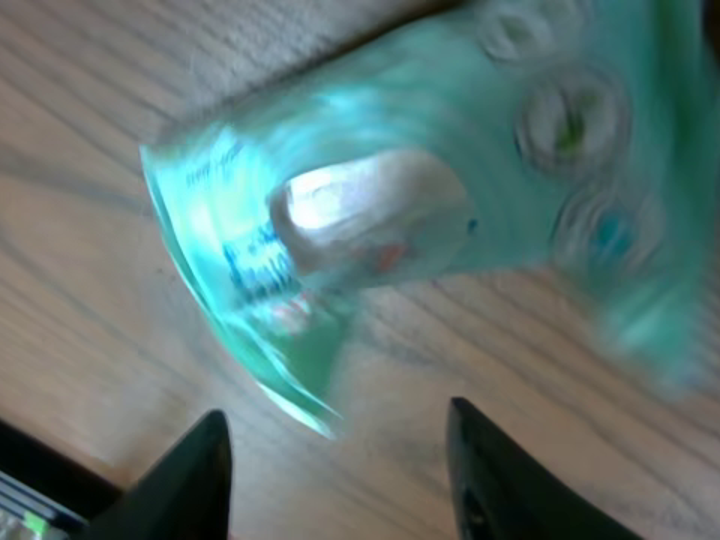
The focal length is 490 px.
distance from camera to point 677,102: 9.4 centimeters
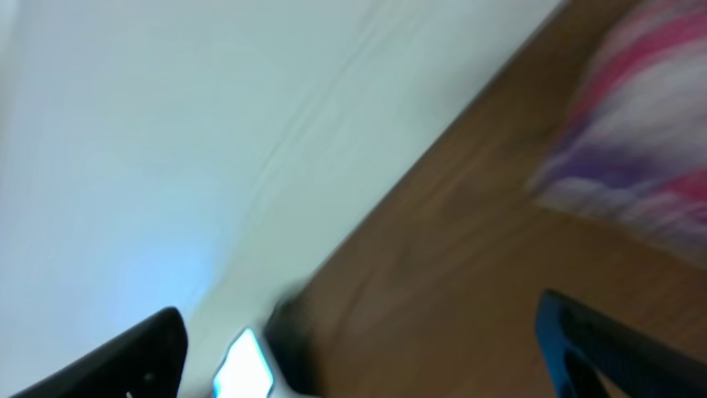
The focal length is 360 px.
distance from camera to point 541,229: 29.0 centimeters
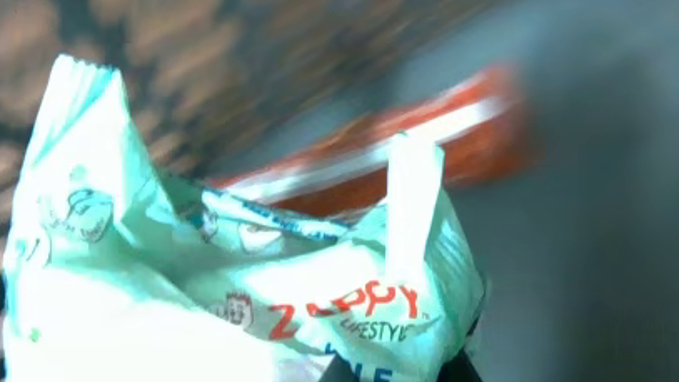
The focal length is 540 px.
distance from camera to point 236,139: 22.7 centimeters
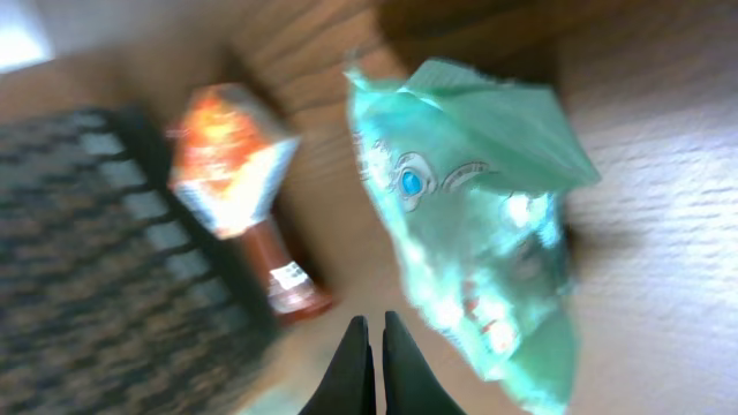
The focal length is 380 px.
distance from camera to point 501,284: 9.8 centimeters
